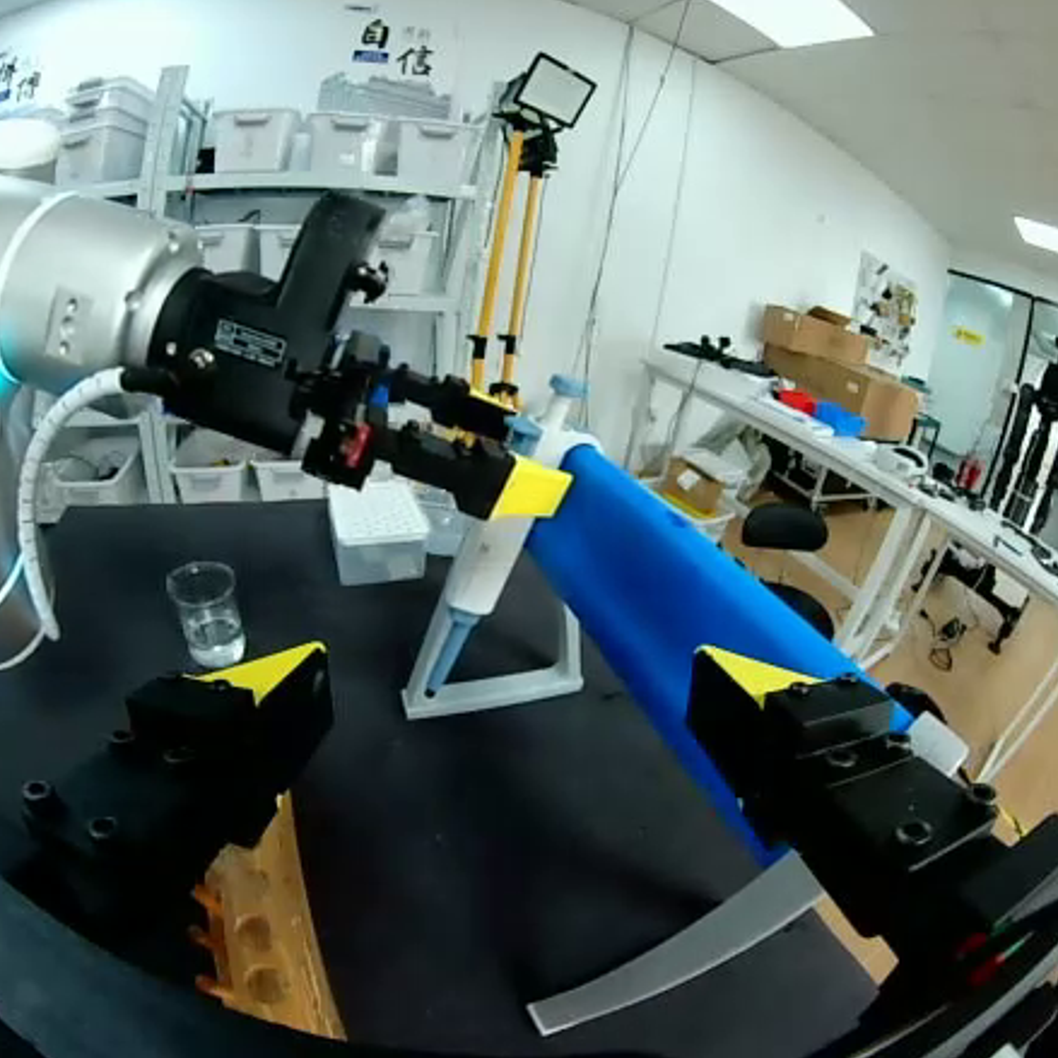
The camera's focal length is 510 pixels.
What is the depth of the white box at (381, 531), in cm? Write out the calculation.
Actual span ≈ 10.7 cm
Edge pixels: (334, 538), (428, 526)
Span in the image = sqrt((428 - 334)^2 + (538 - 526)^2) = 95 px
Distance from the camera = focal length * actual span / span in the image = 510 * 10.7 / 95 = 57.4 cm
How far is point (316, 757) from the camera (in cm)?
33.5
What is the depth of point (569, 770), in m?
0.363
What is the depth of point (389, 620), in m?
0.506
